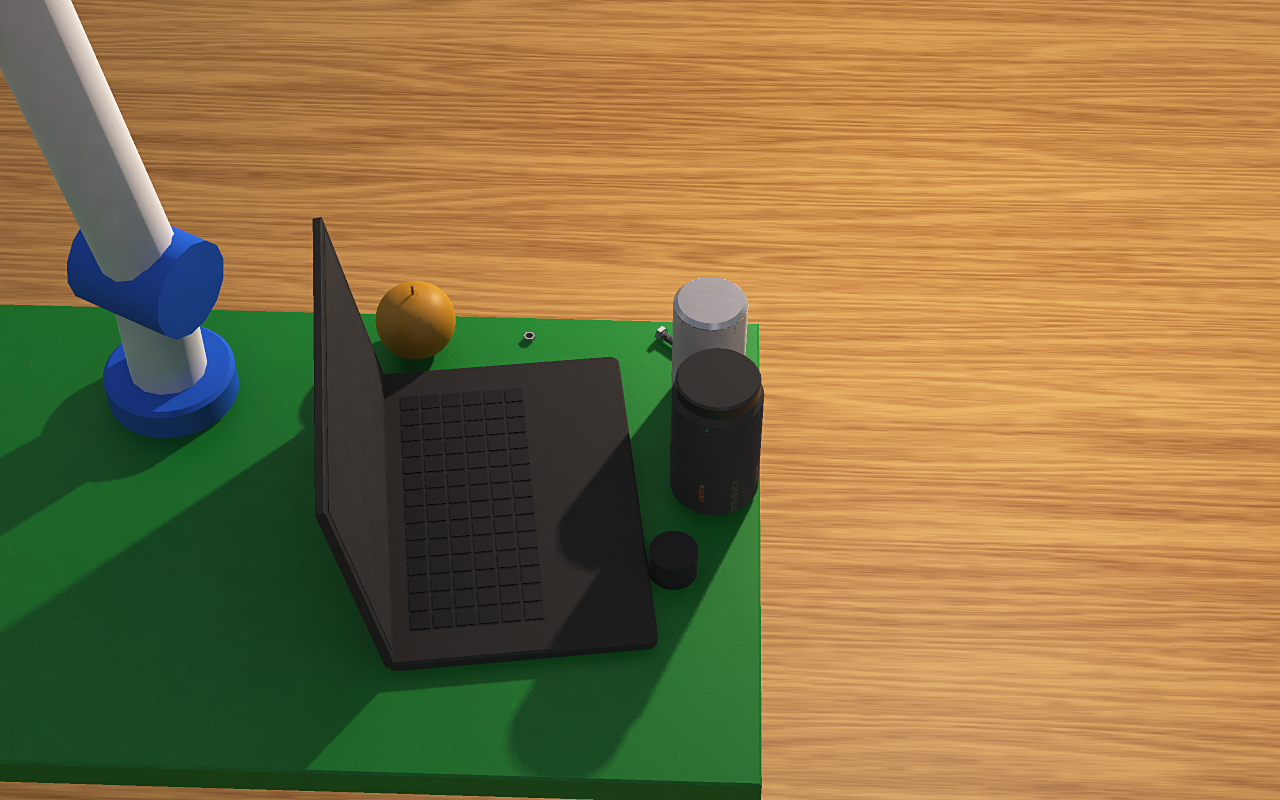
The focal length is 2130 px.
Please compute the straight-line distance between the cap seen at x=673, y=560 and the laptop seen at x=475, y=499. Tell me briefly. About 0.6 ft, straight-line.
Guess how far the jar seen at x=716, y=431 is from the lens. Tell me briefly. It's about 5.8 ft away.
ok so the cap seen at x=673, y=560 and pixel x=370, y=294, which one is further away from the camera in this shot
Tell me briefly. Pixel x=370, y=294 is further away.
